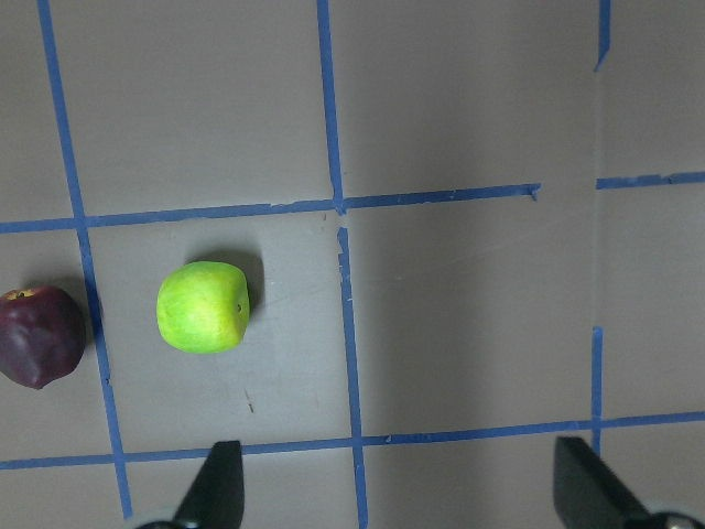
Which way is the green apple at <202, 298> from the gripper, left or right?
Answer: Left
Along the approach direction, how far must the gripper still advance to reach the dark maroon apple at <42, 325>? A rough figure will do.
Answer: 11 inches
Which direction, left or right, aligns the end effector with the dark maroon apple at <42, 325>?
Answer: Left
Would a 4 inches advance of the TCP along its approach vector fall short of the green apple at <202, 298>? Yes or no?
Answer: Yes
